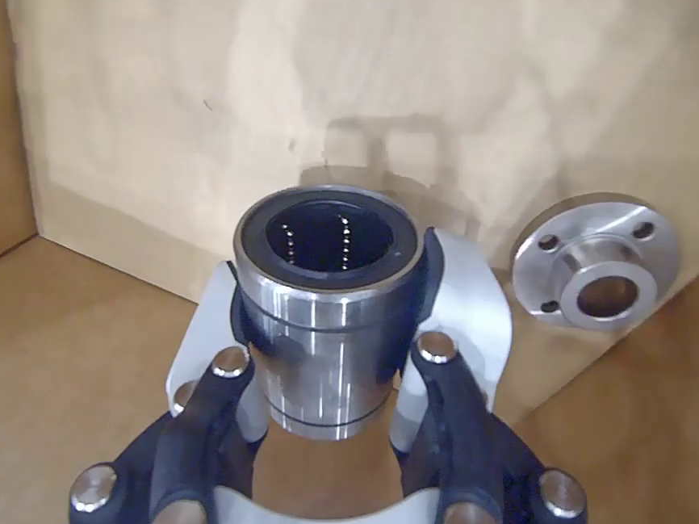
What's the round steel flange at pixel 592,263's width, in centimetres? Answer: Roughly 5.9 centimetres.
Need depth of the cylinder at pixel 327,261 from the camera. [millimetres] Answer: Roughly 124 millimetres.
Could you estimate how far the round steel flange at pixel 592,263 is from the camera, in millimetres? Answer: Roughly 127 millimetres.
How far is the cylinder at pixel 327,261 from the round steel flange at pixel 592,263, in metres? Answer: Roughly 0.090 metres.
